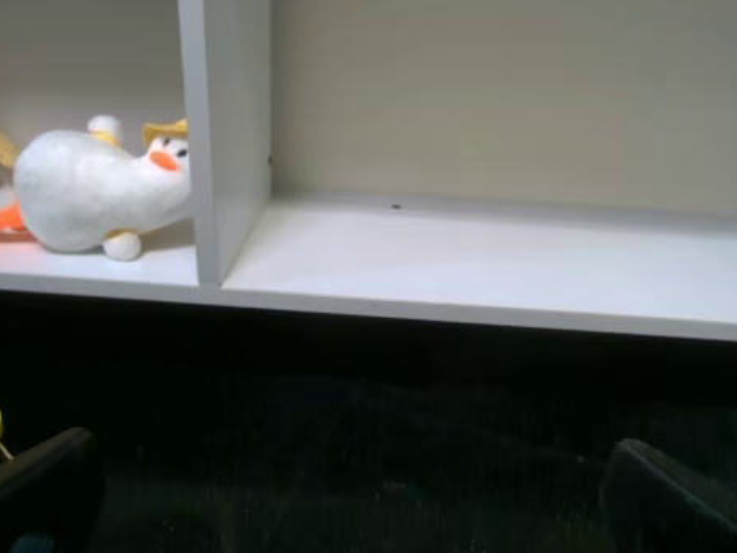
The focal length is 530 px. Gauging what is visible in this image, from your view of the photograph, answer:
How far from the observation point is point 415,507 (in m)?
0.29

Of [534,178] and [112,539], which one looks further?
[534,178]

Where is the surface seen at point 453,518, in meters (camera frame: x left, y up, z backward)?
(-0.046, -0.132, -0.288)

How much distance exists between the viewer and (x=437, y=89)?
441 millimetres

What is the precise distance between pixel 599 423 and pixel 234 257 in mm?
269

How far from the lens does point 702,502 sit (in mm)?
73

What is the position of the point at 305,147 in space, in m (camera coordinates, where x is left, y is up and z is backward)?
(0.056, 0.113, -0.465)

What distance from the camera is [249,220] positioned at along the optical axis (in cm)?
37.4

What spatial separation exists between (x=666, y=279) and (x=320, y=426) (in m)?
0.25

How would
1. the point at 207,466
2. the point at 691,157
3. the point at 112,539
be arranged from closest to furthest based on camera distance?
1. the point at 112,539
2. the point at 207,466
3. the point at 691,157

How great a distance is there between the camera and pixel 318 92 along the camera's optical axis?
44.3 cm

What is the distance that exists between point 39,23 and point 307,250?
28.0cm

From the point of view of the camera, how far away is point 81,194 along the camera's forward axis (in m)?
0.31

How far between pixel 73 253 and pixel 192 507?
0.571 feet

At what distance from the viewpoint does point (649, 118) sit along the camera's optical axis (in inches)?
17.76

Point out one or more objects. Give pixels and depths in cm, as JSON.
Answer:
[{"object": "divider", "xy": [224, 139], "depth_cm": 29.9}]

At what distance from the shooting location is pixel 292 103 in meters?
0.45

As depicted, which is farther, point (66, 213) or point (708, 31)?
point (708, 31)
